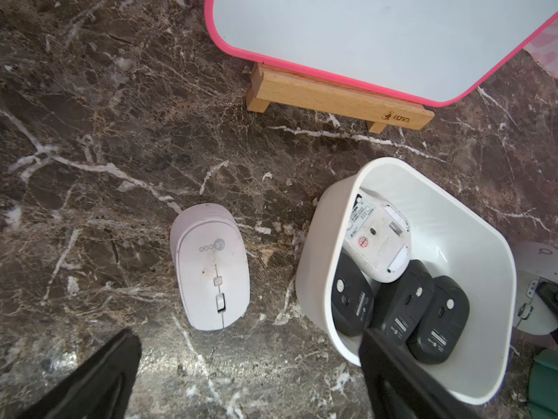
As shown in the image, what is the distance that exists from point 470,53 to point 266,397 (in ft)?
1.119

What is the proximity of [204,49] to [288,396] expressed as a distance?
1.048ft

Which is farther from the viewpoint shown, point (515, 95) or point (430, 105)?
point (515, 95)

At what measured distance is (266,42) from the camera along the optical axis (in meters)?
0.171

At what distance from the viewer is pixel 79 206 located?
16.0 centimetres

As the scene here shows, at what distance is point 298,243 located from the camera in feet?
0.807

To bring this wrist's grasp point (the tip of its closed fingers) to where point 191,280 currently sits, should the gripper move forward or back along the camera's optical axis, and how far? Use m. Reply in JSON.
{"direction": "forward", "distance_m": 0.076}

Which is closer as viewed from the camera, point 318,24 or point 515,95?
point 318,24

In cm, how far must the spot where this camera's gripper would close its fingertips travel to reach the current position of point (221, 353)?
13.4

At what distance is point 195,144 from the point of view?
0.666 ft

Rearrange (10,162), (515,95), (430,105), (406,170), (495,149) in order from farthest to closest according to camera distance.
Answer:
(515,95), (495,149), (430,105), (406,170), (10,162)

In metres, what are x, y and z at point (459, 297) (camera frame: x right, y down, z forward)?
(0.206, 0.095, 0.301)

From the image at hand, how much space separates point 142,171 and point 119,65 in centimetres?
8.5

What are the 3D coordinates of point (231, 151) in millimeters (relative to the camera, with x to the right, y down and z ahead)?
(-47, -52, 219)

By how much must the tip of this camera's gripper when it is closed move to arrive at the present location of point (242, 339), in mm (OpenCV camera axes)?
(-22, 61, 117)

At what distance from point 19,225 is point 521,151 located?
676mm

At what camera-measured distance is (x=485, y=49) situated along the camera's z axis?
228 millimetres

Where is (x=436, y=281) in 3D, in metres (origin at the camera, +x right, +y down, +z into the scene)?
(0.182, 0.079, 0.301)

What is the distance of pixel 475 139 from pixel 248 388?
451mm

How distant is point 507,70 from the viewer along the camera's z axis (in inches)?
18.00

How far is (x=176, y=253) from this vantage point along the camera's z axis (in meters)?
0.168

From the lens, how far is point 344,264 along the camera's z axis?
22.7 centimetres

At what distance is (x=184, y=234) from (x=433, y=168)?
1.114 ft

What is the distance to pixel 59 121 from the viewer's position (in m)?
0.157

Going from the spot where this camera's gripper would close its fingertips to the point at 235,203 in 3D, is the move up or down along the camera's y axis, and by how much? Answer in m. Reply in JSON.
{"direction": "up", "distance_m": 0.056}

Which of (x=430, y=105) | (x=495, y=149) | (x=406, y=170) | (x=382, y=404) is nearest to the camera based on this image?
(x=382, y=404)
